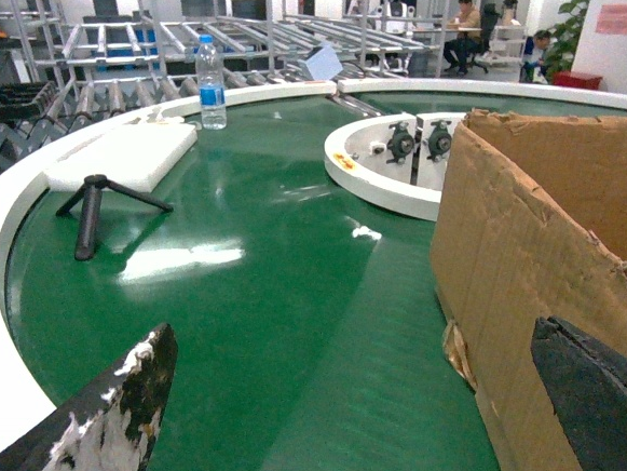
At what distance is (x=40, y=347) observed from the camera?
1.380 ft

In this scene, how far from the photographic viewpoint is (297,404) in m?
0.359

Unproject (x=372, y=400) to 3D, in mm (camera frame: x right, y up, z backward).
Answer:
(50, -138, -363)

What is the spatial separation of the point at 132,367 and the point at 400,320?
0.399 m

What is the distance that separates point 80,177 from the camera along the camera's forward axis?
28.98 inches

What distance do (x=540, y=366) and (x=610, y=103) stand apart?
1.593 metres

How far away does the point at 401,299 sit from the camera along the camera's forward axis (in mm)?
484

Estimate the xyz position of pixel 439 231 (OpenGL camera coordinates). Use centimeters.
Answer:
(12.5, 0.4, -43.0)

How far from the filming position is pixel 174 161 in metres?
0.873

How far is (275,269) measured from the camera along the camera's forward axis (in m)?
0.543

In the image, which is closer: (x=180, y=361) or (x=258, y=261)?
(x=180, y=361)

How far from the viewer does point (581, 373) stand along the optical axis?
0.084 metres

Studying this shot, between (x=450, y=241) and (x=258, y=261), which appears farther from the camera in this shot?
(x=258, y=261)

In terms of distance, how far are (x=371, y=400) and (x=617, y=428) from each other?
1.000 feet

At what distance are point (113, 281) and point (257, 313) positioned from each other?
186 mm

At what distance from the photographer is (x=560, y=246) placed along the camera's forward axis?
220 millimetres

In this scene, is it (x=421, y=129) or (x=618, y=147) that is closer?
(x=618, y=147)

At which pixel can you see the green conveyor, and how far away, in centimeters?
[290,293], 49.8 centimeters
